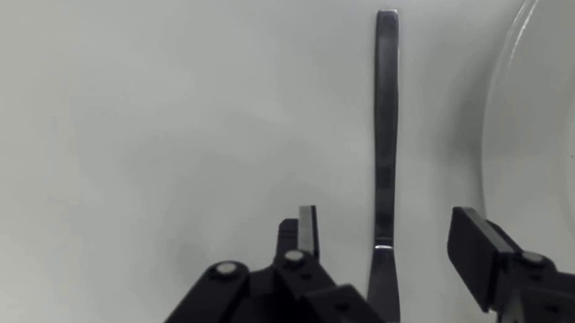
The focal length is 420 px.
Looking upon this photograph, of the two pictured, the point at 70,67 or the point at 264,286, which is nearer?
the point at 264,286

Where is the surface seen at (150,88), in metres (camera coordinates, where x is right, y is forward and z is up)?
(-0.067, 0.212, 0.036)

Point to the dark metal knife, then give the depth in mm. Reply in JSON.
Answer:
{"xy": [387, 111], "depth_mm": 206}

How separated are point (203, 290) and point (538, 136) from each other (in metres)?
0.166

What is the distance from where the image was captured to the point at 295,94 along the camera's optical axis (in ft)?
0.685

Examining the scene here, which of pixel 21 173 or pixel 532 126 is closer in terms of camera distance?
pixel 532 126

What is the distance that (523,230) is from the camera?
18.8cm

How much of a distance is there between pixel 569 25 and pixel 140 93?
20.1 cm

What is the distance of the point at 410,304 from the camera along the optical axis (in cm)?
20.1

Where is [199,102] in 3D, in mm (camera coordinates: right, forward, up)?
(-43, 211, 29)

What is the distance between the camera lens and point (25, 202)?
21.3 centimetres

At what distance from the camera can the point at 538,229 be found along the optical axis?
190 millimetres

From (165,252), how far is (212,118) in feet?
0.229

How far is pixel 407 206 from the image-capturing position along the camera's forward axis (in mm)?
204

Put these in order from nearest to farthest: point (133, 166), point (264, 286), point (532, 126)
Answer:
point (264, 286) < point (532, 126) < point (133, 166)

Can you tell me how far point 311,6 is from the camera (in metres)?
0.210

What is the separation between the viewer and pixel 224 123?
0.210 metres

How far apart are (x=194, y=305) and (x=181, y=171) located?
4.57 inches
